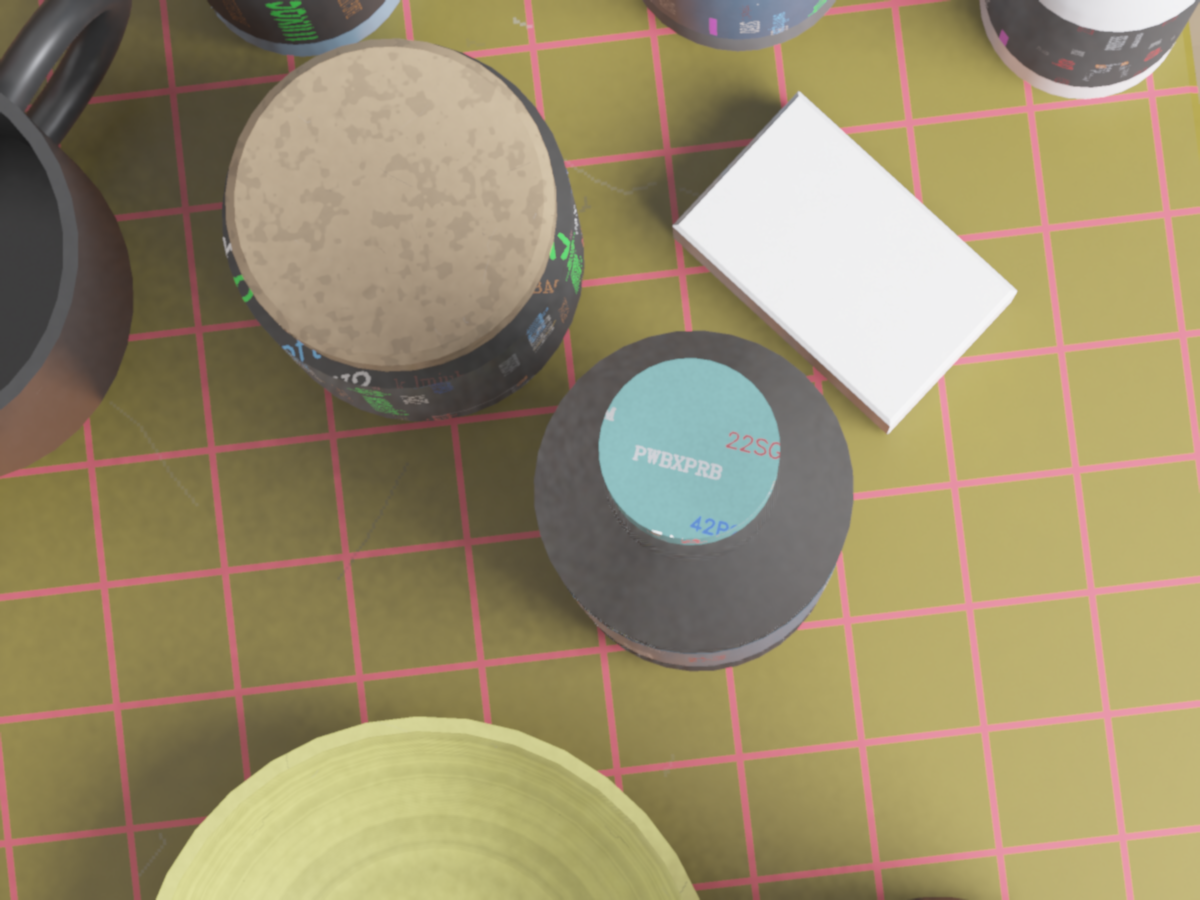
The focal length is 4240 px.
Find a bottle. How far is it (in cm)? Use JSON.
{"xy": [694, 498], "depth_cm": 70.0}
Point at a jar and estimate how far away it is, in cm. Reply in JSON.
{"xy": [405, 229], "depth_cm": 83.7}
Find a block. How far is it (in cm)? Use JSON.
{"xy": [843, 262], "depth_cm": 91.3}
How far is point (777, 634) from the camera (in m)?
0.841
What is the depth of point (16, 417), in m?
0.875
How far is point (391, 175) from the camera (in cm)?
83.8
